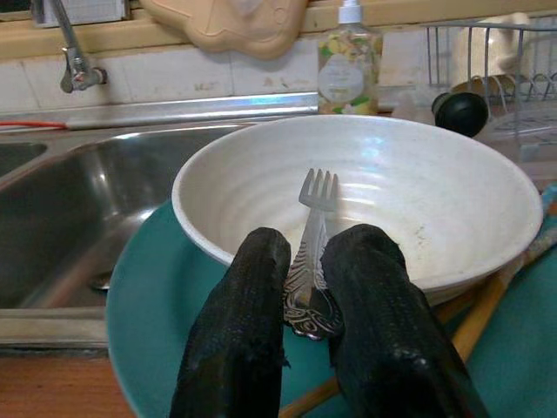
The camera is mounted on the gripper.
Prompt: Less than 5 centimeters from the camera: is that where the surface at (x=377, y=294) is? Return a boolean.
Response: False

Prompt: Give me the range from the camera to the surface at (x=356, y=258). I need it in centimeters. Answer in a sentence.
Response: Seen from the camera, the surface at (x=356, y=258) lies at a depth of 7.8 centimeters.

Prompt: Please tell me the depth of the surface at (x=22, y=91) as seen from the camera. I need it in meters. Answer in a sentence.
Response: In this image, the depth of the surface at (x=22, y=91) is roughly 0.628 meters.

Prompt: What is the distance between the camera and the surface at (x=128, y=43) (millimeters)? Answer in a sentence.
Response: The surface at (x=128, y=43) sits 575 millimeters from the camera.

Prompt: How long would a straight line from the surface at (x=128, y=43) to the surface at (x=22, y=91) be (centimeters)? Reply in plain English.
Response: Straight-line distance, the surface at (x=128, y=43) to the surface at (x=22, y=91): 22.8 centimeters.

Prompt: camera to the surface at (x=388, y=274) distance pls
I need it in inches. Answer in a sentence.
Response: The surface at (x=388, y=274) lies at roughly 2.8 inches from the camera.

